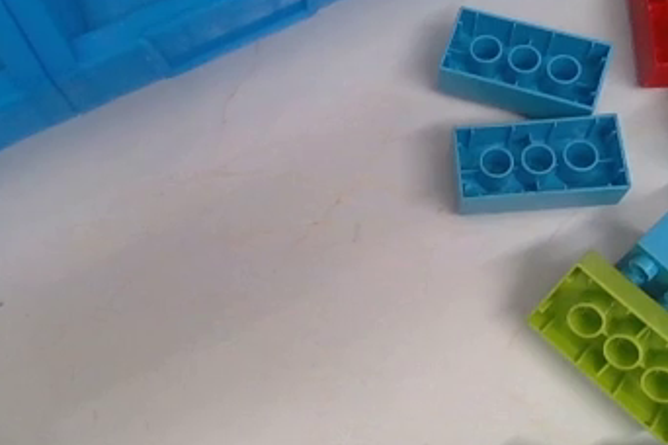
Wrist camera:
Operator: In a Ken Burns effect going from the green brick seen at (645,360) to the blue brick seen at (528,69), does the view drift right or left?
Robot: Left
Operator: Sorting the blue brick seen at (528,69) and the light blue lego seen at (536,164) by pixel row counted from the top, smallest first, which ends up first in the list: the light blue lego seen at (536,164) or the blue brick seen at (528,69)?
Robot: The blue brick
Operator: Scanning upward from the bottom edge of the image, which of the light blue lego seen at (536,164) or the blue brick seen at (528,69) do you hit first?
Robot: The light blue lego
Operator: To place a cup beside the green brick seen at (645,360) on the side away from the blue brick seen at (528,69), should it go right or left of the green brick seen at (645,360) in the image?
Robot: Right
